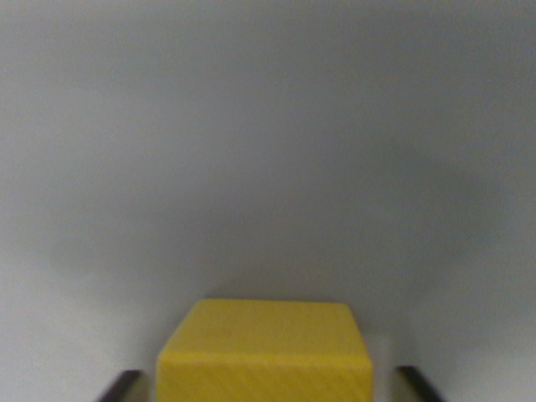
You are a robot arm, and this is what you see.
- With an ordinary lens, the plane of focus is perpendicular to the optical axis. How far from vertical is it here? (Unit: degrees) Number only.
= 84
